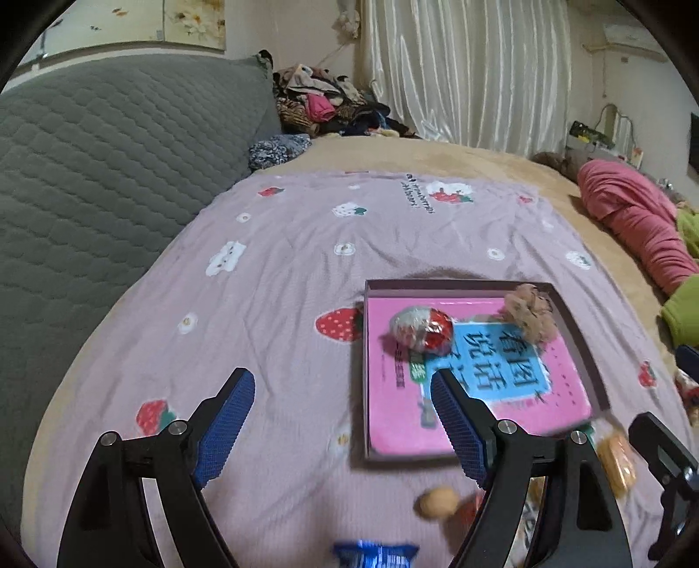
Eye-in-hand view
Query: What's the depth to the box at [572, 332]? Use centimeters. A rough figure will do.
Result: roughly 28cm
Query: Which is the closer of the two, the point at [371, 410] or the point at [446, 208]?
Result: the point at [371, 410]
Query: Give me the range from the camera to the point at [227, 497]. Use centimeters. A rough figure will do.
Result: roughly 18cm
